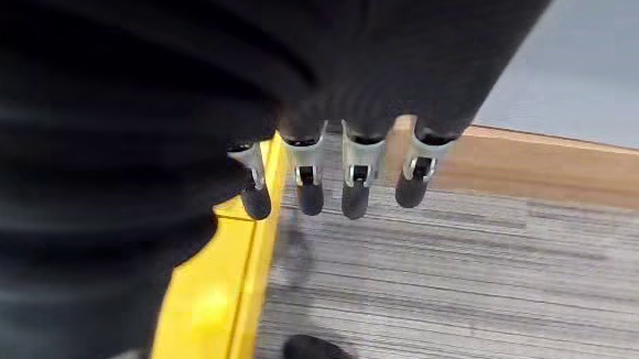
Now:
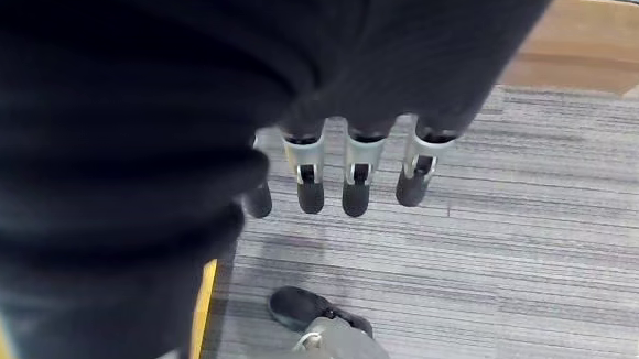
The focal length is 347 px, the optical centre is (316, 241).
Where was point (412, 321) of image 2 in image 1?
out of view
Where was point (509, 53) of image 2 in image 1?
on the gripper
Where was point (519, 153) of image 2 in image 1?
[543, 271]
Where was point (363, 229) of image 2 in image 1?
[382, 347]
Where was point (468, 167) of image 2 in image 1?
[492, 284]
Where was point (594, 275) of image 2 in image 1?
out of view
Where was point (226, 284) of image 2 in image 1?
out of view
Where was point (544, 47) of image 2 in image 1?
[577, 179]
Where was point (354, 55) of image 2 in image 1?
on the gripper
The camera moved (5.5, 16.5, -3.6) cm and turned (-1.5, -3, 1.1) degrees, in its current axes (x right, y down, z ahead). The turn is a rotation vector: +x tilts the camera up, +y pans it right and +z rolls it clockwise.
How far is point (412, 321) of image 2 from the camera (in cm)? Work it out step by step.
Same point in image 1: out of view, so can't triangulate
Depth ≈ 54.0 cm
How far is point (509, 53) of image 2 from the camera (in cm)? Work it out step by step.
Same point in image 1: it moves with the camera, so can't triangulate
Depth ≈ 8.2 cm
